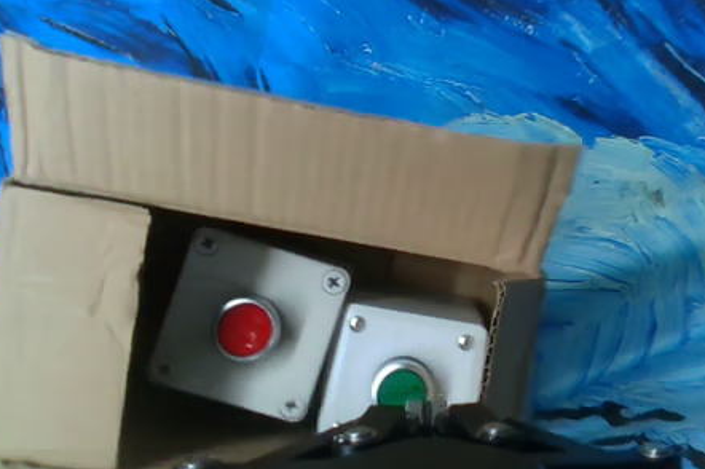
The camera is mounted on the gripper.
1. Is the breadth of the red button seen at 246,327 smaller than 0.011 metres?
nope
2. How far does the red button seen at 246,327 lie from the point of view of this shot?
The red button seen at 246,327 sits about 0.317 metres away.
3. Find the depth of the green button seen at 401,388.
That's 0.334 metres.
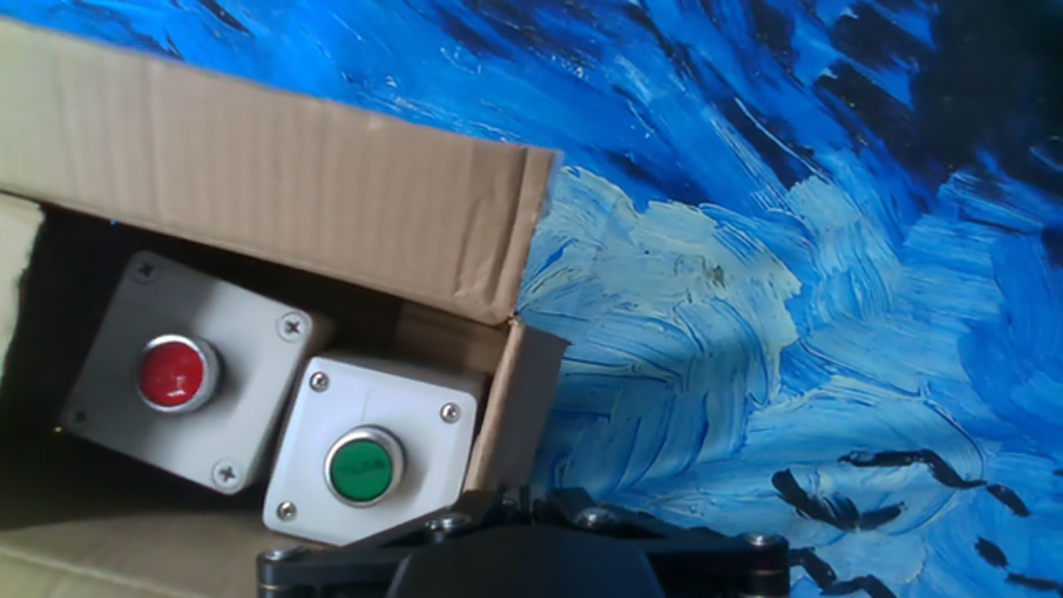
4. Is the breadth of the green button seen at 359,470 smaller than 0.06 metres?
yep
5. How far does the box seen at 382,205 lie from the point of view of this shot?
The box seen at 382,205 sits about 0.221 metres away.
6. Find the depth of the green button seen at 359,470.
That's 0.285 metres.
